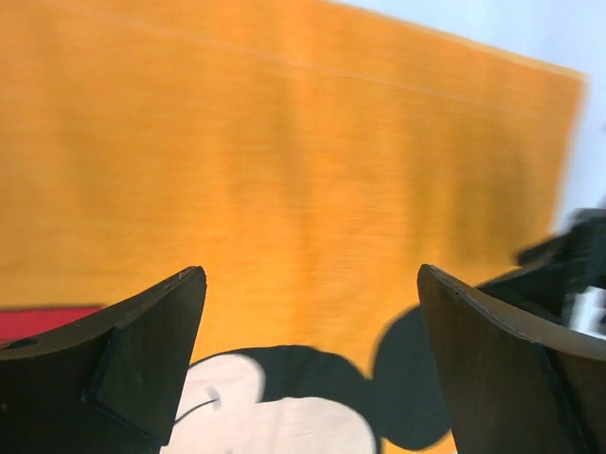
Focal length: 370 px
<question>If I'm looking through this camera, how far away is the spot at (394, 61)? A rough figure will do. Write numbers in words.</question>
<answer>Twenty-nine centimetres</answer>
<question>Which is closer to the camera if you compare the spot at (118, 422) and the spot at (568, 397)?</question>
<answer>The spot at (568, 397)</answer>
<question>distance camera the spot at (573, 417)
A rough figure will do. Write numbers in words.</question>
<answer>Six centimetres</answer>
